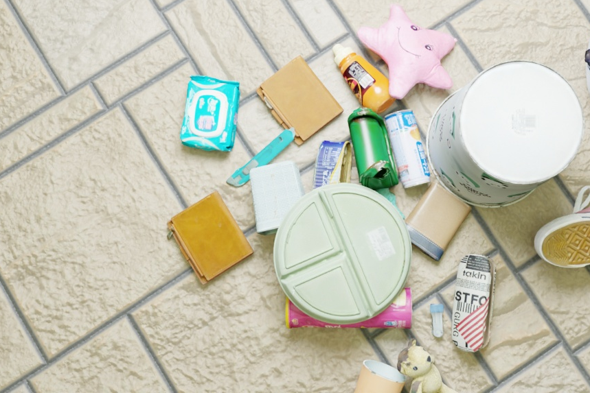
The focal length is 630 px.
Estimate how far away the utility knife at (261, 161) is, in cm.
112.3
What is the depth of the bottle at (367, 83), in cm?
113.3
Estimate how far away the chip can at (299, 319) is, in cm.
106.9
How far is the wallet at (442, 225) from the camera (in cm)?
111.0
